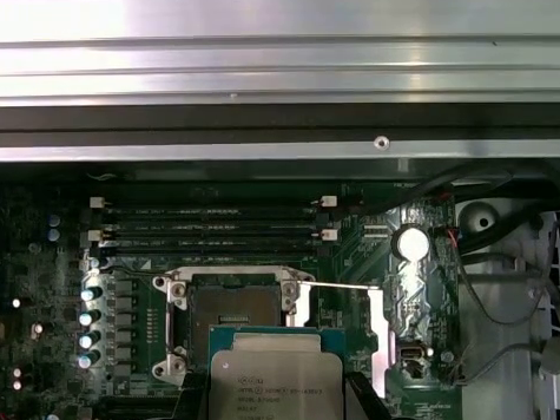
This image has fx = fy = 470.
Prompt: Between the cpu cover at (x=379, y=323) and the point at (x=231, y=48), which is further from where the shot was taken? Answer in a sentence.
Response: The point at (x=231, y=48) is further.

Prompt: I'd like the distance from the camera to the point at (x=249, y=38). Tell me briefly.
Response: 0.328 meters, roughly.

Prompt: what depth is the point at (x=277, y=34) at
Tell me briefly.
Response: Depth: 0.328 meters.

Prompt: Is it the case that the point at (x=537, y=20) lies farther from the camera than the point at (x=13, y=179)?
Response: Yes

